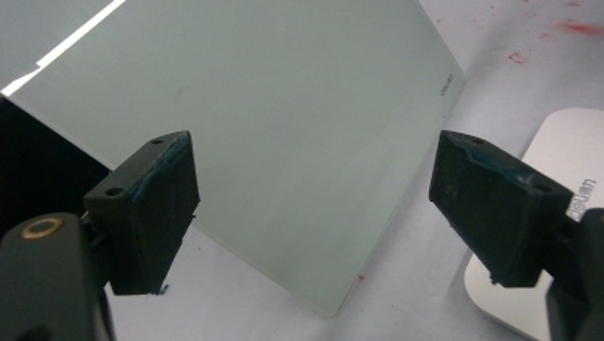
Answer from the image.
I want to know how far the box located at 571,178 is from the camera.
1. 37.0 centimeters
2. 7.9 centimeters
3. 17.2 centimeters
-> 3
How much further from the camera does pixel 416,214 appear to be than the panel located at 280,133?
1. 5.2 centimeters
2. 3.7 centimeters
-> 2
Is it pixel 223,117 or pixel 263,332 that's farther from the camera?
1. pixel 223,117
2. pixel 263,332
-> 2
